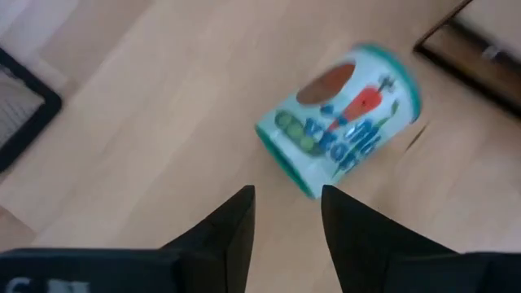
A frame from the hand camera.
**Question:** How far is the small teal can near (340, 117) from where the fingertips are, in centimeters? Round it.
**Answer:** 6 cm

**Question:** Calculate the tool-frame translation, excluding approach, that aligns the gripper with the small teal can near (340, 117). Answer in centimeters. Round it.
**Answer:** right by 3 cm and up by 2 cm

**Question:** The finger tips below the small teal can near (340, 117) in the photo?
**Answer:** yes

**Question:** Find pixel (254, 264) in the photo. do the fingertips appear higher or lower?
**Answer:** higher

